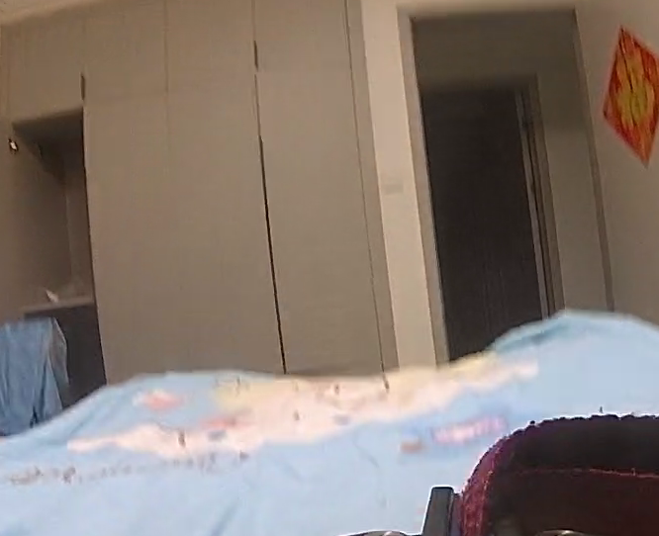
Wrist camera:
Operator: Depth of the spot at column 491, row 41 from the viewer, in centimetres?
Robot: Around 415.5 cm.
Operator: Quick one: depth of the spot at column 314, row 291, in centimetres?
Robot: Maybe 317.0 cm.
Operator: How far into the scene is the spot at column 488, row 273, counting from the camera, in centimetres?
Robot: About 471.7 cm from the camera.
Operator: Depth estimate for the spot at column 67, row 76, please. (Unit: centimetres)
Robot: Roughly 330.9 cm.
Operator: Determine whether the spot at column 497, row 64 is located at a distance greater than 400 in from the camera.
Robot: no
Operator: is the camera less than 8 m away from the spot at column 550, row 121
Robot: yes
